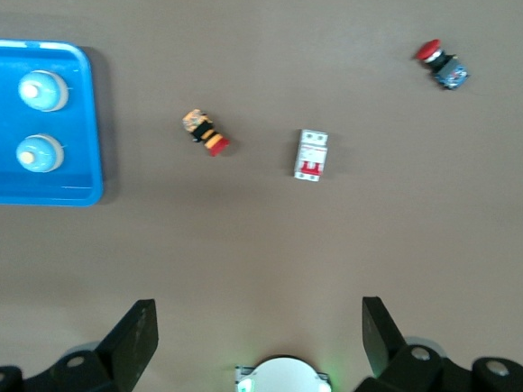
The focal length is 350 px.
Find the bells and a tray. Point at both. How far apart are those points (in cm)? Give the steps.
Bells: pixel (38, 152), depth ~ 55.3 cm
Tray: pixel (79, 140), depth ~ 58.5 cm
Gap across the image ~ 5.3 cm
Depth gap = 58.5 - 55.3 = 3.2 cm
Straight-line distance = sqrt(gap across the image**2 + depth gap**2) = sqrt(5.3**2 + 3.2**2) = 6.2 cm
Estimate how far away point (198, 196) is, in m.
0.61
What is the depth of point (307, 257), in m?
0.64
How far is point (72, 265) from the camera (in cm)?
65.4
